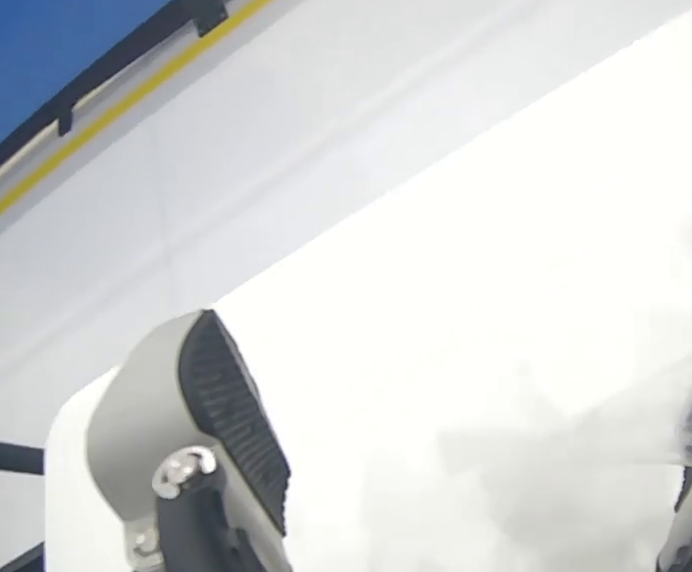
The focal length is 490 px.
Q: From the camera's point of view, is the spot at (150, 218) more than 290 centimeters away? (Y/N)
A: N.
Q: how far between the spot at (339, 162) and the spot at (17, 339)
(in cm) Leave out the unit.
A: 122.8
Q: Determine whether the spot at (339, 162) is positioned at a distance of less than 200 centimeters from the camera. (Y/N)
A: Y.
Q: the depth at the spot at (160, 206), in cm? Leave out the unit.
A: 169.8
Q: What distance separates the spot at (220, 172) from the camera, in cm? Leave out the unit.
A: 161.8
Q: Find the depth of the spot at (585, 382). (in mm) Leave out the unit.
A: 179
